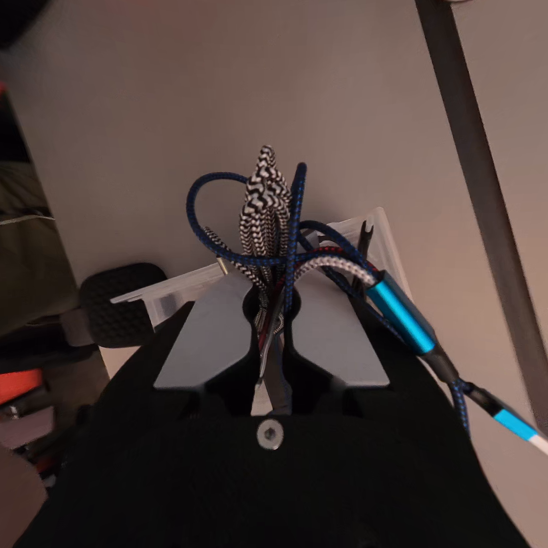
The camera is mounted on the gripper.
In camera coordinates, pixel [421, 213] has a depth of 238 mm.
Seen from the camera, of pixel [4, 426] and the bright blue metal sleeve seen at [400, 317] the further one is pixel [4, 426].
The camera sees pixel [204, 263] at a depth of 325 mm.
